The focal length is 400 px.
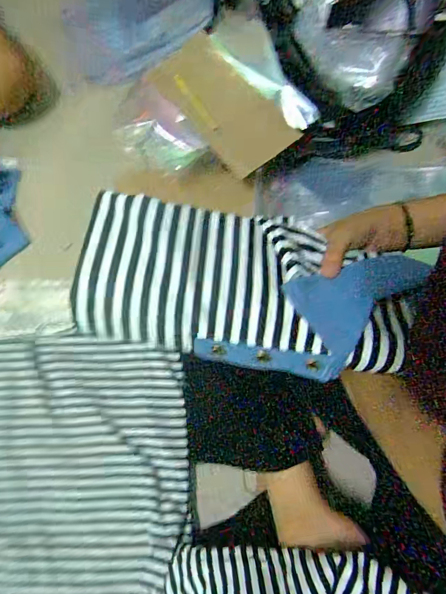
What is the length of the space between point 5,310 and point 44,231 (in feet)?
0.554

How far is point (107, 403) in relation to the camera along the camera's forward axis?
0.581 metres

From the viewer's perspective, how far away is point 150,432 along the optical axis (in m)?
0.564

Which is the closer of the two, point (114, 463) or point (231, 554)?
point (231, 554)

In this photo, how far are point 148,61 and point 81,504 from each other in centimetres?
84.8

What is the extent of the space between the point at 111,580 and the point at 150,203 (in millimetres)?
466

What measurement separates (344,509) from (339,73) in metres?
0.634

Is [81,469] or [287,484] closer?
[287,484]

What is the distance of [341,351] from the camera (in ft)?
1.039

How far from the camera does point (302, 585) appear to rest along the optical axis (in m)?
0.400

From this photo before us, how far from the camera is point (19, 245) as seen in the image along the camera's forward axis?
0.704 metres

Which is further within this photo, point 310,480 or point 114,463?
point 114,463

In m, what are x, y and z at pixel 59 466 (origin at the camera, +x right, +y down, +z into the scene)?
(-0.228, 0.237, 0.556)

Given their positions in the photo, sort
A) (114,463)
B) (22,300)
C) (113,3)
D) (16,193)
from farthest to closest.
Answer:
(113,3), (16,193), (22,300), (114,463)

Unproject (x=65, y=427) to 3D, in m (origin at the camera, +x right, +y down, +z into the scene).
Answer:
(-0.226, 0.187, 0.573)

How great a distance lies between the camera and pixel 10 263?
0.683m

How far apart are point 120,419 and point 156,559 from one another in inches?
7.10

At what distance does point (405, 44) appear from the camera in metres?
0.638

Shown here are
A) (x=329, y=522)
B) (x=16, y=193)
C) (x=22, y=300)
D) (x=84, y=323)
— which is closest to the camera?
(x=84, y=323)

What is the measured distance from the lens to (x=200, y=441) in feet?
1.830

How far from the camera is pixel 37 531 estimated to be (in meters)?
0.528

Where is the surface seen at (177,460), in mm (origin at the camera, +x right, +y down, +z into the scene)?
(-62, 225, 548)

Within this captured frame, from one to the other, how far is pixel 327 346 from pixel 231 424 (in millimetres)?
291
